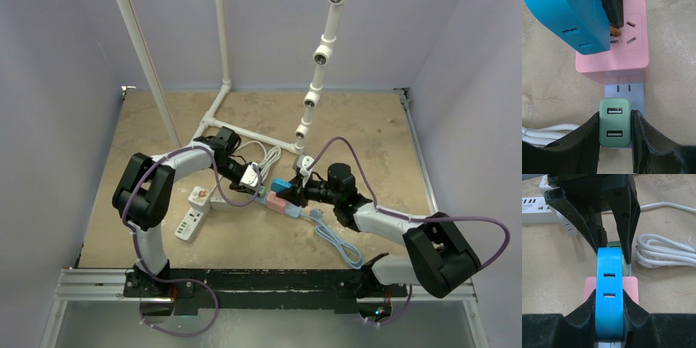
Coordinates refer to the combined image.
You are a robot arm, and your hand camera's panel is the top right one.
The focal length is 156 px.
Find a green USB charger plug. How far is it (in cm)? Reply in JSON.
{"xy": [615, 122], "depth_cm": 12.4}
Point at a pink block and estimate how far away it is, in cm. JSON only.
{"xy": [625, 60], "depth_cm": 11.8}
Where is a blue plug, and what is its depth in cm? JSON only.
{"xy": [573, 22], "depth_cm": 6.4}
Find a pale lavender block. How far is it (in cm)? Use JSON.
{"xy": [637, 95], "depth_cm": 16.9}
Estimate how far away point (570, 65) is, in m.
0.223
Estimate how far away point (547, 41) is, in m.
0.236
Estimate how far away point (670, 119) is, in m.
0.187
